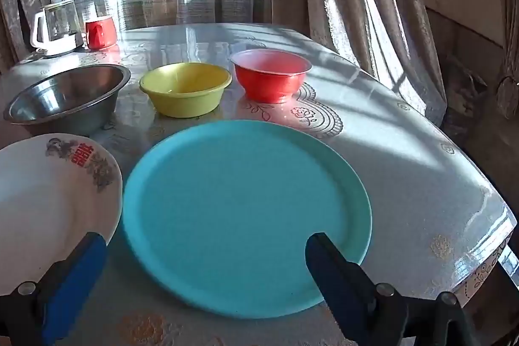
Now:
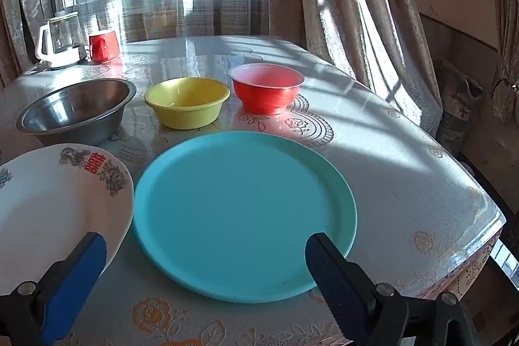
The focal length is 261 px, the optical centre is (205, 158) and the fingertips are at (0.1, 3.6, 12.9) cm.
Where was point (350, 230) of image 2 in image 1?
[364, 234]
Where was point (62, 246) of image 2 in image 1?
[47, 246]
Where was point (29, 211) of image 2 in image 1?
[14, 207]
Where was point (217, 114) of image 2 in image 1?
[217, 101]
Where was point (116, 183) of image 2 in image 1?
[104, 177]
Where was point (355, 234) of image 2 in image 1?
[369, 238]
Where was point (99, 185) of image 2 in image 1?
[86, 179]
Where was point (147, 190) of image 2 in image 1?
[140, 185]
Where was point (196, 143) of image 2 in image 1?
[195, 133]
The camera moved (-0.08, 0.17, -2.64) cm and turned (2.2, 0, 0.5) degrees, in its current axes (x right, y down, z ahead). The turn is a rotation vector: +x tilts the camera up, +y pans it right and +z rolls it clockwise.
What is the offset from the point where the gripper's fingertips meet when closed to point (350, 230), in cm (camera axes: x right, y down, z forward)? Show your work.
Same point in image 1: (364, 234)
Lens distortion: too large to triangulate
Depth ≈ 19.0 cm
Right of the camera ≈ 12.2 cm
Down from the camera ≈ 6.0 cm
From the fingertips = (right, down, depth) − fingertips = (12.2, 6.0, 19.0) − (0.1, 3.6, 12.9) = (12.1, 2.4, 6.1) cm
If I closed now, would that point be between the fingertips? no
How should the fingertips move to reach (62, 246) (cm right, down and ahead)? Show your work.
Same point in image 1: (47, 246)
Lens distortion: too large to triangulate
Depth ≈ 18.8 cm
Right of the camera ≈ -12.1 cm
Down from the camera ≈ 7.4 cm
From the fingertips = (right, down, depth) − fingertips = (-12.1, 7.4, 18.8) − (0.1, 3.6, 12.9) = (-12.2, 3.8, 5.9) cm
If I closed now, would that point be between the fingertips? no
